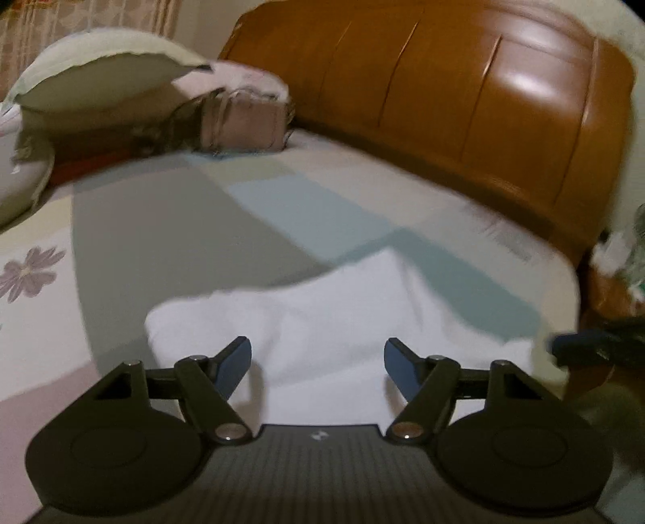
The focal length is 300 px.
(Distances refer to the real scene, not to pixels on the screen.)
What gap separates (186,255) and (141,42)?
18.93 inches

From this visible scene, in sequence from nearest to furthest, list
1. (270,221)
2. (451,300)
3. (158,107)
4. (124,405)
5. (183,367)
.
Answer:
(124,405), (183,367), (451,300), (270,221), (158,107)

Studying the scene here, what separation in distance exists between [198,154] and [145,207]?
0.272 meters

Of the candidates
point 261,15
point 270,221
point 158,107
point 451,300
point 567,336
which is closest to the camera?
point 567,336

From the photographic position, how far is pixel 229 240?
32.8 centimetres

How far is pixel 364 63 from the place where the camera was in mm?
760

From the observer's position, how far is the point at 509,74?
1.622 feet

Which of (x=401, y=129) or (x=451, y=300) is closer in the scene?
(x=451, y=300)

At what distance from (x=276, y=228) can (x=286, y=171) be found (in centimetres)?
23.4

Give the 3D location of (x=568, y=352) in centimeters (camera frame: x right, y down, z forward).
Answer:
(22.8, 7.5, 19.6)

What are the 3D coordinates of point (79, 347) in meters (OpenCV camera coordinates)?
(-0.185, 0.060, 0.171)

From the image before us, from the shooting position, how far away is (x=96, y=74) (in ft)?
1.111

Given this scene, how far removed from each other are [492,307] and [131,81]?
72.2 cm

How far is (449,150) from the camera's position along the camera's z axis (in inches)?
25.82

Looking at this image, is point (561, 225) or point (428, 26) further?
point (428, 26)

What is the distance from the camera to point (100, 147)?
502mm

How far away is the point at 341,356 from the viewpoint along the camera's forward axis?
0.195 metres

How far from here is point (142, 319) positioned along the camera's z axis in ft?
0.696

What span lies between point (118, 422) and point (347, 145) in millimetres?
907

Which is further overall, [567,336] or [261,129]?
[261,129]

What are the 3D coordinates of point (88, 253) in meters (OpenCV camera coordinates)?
(-0.255, -0.019, 0.261)

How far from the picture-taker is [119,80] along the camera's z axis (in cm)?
39.4

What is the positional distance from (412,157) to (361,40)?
45.6 centimetres
